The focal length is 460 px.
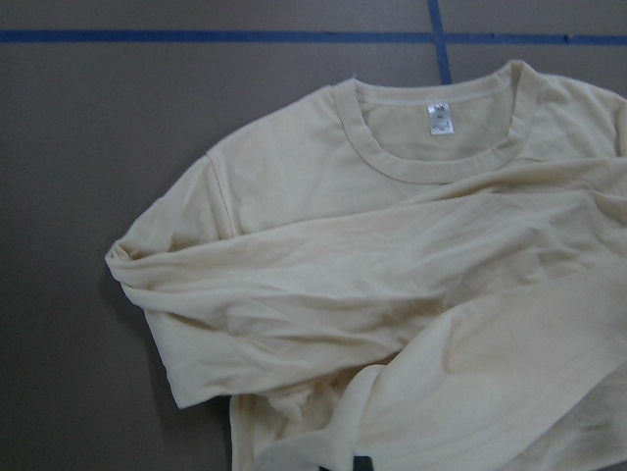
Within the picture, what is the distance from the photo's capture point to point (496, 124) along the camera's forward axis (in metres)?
0.40

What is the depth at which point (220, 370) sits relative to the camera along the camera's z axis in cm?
27.9

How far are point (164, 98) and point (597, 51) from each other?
41.7cm

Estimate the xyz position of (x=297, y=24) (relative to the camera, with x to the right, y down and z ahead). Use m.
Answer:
(-0.014, -0.186, 0.396)

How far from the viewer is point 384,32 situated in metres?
0.41

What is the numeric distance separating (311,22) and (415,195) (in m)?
0.18

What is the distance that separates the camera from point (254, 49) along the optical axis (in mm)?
378

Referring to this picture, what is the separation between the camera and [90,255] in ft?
1.03

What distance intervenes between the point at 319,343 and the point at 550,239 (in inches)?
8.07

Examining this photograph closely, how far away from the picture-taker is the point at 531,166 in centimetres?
37.3

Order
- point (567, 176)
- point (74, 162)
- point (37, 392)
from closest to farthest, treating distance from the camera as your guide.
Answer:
point (37, 392) → point (74, 162) → point (567, 176)

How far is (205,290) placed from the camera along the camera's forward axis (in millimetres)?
287

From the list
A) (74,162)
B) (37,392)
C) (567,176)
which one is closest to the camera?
(37,392)

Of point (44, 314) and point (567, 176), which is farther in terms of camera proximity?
point (567, 176)

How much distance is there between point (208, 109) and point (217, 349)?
18.8cm

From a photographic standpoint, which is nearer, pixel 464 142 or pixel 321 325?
pixel 321 325

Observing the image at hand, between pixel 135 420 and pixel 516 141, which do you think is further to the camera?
pixel 516 141

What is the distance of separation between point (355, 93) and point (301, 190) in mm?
95

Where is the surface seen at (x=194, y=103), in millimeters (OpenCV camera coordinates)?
(-93, -105, 356)

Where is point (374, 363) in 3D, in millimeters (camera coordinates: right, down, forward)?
(41, 85, 309)

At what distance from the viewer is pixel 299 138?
0.36 m

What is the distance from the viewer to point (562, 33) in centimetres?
45.0

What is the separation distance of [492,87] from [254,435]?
34.1 centimetres
